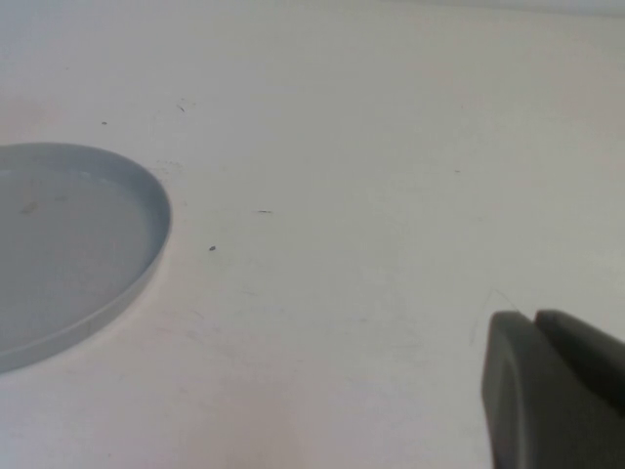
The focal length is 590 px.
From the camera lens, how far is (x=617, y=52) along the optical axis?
1.918ft

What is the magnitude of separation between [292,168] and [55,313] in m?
0.18

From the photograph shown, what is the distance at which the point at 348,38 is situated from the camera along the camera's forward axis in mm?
575

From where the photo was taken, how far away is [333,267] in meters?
0.33

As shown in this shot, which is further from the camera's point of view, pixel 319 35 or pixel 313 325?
pixel 319 35

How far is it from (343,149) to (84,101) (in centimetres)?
20.3

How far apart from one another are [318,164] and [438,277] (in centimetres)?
12.5

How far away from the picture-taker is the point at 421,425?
0.833ft

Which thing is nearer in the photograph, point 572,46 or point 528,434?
point 528,434

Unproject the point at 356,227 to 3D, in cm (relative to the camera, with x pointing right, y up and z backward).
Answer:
(3.2, 0.8, -35.4)

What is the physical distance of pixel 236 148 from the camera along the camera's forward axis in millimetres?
415

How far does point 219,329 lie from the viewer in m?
0.29

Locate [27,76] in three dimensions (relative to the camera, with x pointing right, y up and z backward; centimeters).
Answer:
(-22.3, 13.3, -47.8)

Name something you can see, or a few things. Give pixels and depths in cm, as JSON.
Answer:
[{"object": "grey-blue plate", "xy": [60, 244], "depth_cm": 32.7}]

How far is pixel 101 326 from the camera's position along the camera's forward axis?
0.28 metres

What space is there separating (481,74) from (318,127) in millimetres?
181

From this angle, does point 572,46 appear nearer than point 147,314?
No

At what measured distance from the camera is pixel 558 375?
88 millimetres
